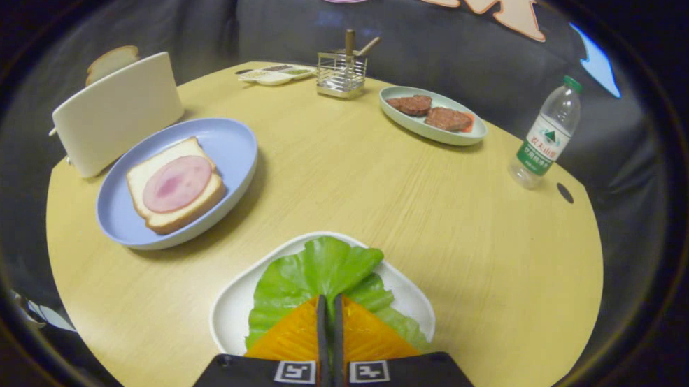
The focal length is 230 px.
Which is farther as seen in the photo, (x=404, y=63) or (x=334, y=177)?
(x=404, y=63)

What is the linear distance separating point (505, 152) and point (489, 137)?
5.3 cm

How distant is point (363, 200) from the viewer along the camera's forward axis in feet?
0.803

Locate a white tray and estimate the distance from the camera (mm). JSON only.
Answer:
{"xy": [231, 307], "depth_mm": 144}

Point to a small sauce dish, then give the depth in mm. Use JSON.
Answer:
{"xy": [275, 75], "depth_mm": 481}

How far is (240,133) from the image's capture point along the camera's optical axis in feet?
0.863

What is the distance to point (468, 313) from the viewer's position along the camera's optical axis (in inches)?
6.26

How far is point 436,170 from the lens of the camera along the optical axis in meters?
0.289

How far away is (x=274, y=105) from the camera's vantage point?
0.394 m

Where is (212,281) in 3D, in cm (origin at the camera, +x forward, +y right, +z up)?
(16.3, -11.6, -8.6)

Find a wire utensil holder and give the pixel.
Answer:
(340, 75)

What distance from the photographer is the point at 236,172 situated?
23.8 centimetres

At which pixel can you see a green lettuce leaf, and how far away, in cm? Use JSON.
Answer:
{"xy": [317, 269], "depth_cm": 15.2}

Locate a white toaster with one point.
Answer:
(117, 112)

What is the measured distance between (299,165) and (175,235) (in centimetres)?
17.1

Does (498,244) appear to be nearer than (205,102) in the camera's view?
Yes

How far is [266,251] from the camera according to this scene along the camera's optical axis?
191 millimetres

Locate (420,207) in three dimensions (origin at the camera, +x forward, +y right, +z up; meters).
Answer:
(0.244, 0.084, -0.016)

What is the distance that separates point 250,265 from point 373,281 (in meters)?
0.107

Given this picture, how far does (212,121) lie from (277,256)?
24.1 centimetres

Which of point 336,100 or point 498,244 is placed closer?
point 498,244

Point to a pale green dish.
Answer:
[471, 134]

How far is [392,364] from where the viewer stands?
0.059 m
